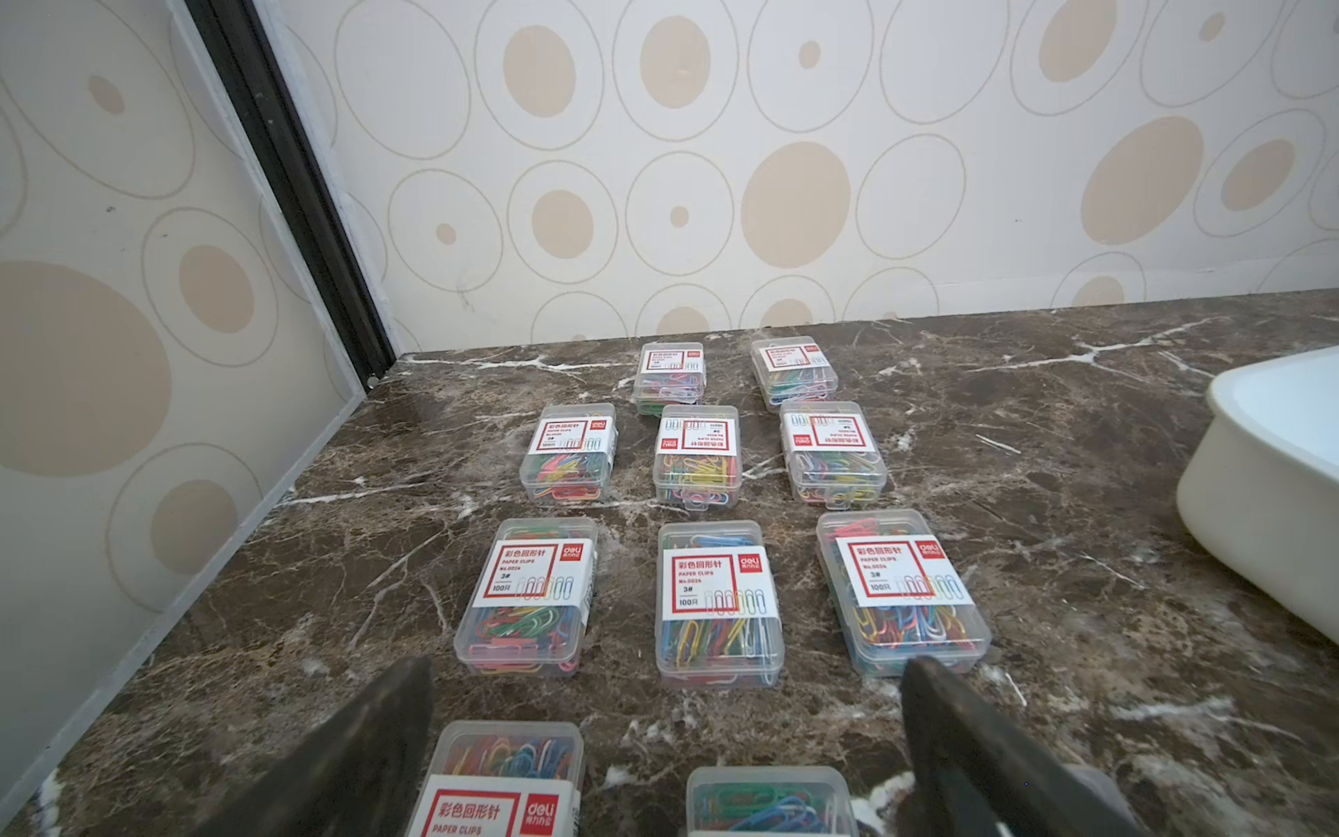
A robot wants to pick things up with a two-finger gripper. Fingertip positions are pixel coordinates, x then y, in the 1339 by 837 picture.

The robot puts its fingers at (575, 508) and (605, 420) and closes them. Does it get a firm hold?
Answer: Yes

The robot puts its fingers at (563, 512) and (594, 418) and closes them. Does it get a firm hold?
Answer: Yes

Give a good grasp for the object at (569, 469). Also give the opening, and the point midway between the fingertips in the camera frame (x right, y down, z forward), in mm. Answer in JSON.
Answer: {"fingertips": [[512, 460], [645, 462]], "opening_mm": 89, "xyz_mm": [-56, 27, 308]}

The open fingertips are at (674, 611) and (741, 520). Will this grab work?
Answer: No

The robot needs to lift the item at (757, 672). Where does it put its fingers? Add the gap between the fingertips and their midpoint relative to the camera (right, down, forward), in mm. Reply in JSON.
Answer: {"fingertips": [[637, 611], [794, 610]], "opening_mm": 72, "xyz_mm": [24, 84, 218]}

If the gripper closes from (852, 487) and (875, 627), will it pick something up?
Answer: No

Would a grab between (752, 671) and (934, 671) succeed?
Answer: No

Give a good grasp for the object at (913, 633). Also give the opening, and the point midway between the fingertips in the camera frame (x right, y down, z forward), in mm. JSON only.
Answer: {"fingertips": [[796, 631], [1010, 638]], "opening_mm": 89, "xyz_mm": [103, 88, 204]}

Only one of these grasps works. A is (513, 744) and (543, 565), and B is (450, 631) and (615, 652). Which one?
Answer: B

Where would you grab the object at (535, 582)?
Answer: [[453, 603], [634, 603]]

